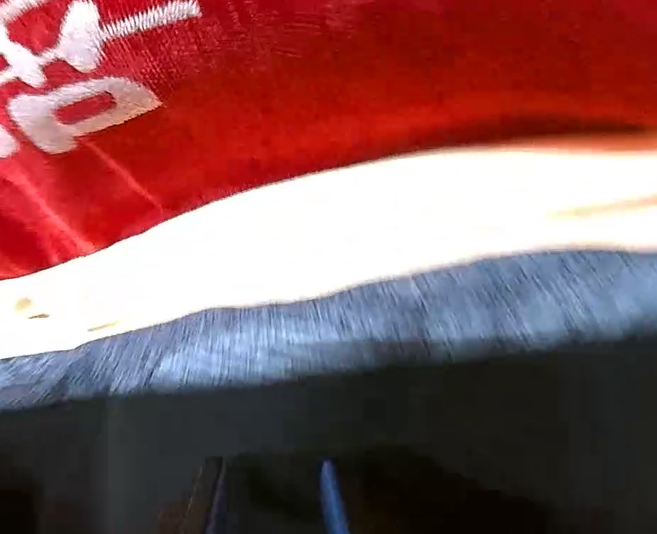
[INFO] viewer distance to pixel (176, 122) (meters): 0.158
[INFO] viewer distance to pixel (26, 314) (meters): 0.221
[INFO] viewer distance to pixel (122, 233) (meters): 0.210
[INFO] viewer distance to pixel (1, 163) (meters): 0.168
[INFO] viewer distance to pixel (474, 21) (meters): 0.119
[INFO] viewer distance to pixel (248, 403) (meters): 0.147
